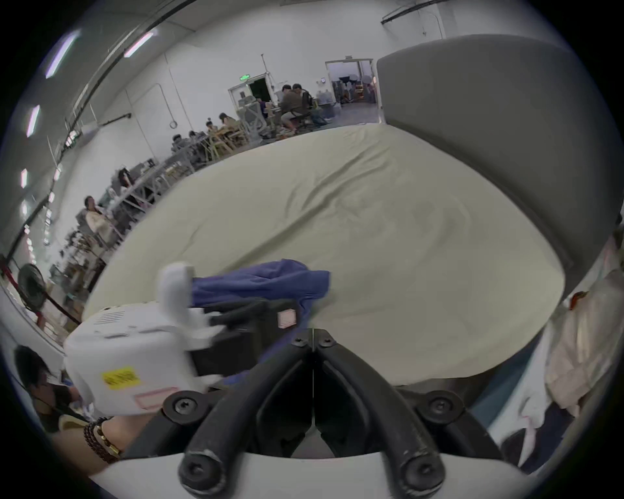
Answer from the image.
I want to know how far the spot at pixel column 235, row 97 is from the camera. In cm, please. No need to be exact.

475 cm

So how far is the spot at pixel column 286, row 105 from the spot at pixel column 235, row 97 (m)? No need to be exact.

3.49 m

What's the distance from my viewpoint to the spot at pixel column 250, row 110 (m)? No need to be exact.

2.78 m

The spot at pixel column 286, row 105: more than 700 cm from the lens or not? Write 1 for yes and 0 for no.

0

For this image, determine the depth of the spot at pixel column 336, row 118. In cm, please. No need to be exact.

456 cm

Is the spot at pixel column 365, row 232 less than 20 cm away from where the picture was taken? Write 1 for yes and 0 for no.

0

